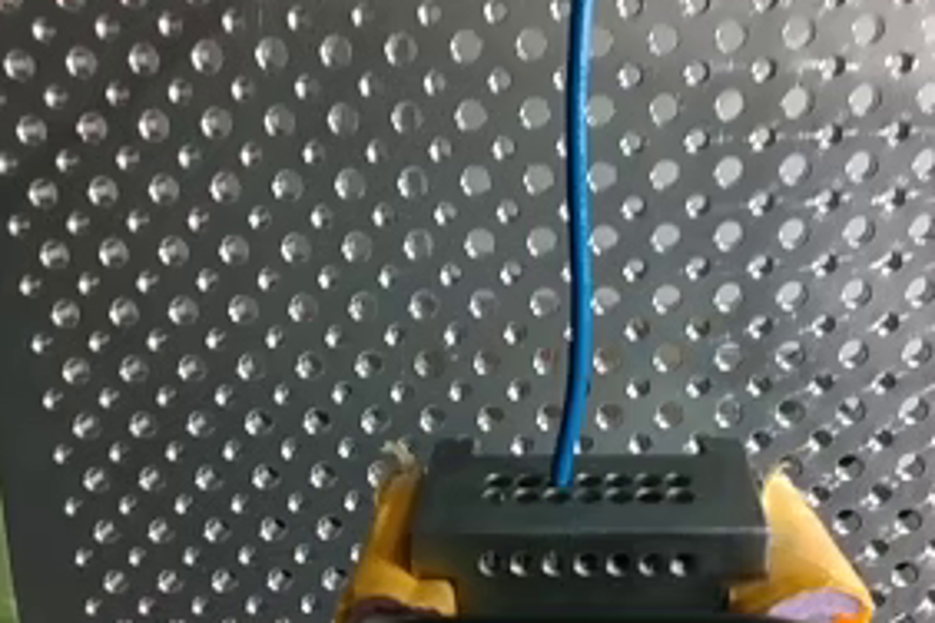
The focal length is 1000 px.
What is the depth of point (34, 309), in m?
0.33
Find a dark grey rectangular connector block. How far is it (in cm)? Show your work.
Location: (628, 545)
Endpoints: (412, 530), (763, 525)
Size in pixels = √((763 - 412)² + (530 - 525)²) = 351 px
Real size ≈ 4.2 cm
Distance = focal length × real size / size in pixels = 1000 × 4.2 / 351 = 12.0 cm
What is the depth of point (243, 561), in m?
0.36
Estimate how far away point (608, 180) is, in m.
0.31
